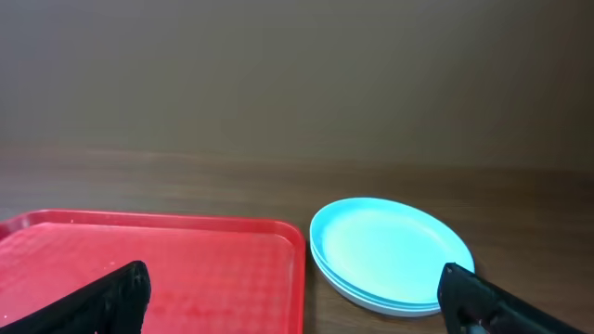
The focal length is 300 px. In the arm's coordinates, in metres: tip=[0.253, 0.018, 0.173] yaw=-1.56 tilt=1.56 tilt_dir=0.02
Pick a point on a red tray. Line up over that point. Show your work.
Red tray: at (225, 263)
Spot straight below the gripper: below the image
Error right in the image ≈ -0.079 m
Error up in the image ≈ 0.195 m
Image right, in the arm's axes = (cos(yaw), sin(yaw)) = (cos(-1.56), sin(-1.56)) = (0.011, -1.000)
Image up, in the arm's axes = (-sin(yaw), cos(yaw)) = (1.000, 0.011)
Move = error right × image right + error up × image up = -0.079 × (0.011, -1.000) + 0.195 × (1.000, 0.011) = (0.194, 0.081) m
Target = tip + move = (0.253, 0.018) + (0.194, 0.081) = (0.447, 0.099) m
Distance to move = √(0.194² + 0.081²) = 0.210 m
Lined up before moving (within 0.02 m)? 0.210 ≥ 0.02, so no
